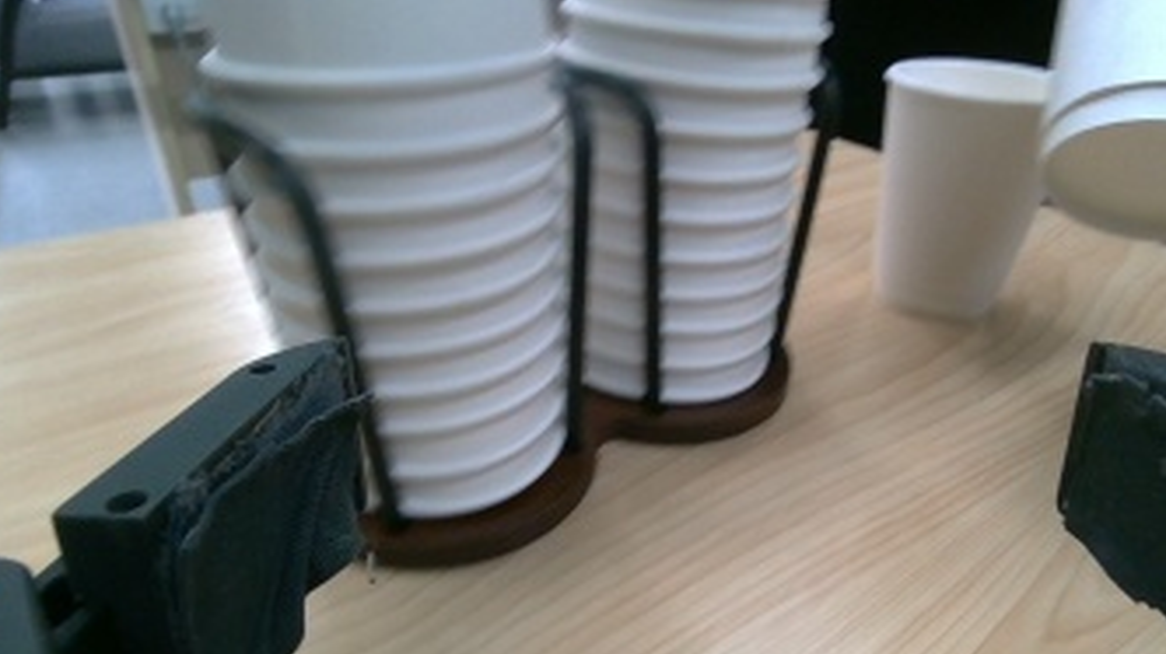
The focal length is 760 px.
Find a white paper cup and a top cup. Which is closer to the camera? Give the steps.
White paper cup: pixel (961, 187), depth ≈ 33.7 cm
Top cup: pixel (341, 1), depth ≈ 15.5 cm
Compare the depths: 15.5 < 33.7
Closer: top cup
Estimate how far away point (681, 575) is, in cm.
22.9
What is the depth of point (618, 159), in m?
0.241
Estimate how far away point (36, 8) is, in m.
2.657
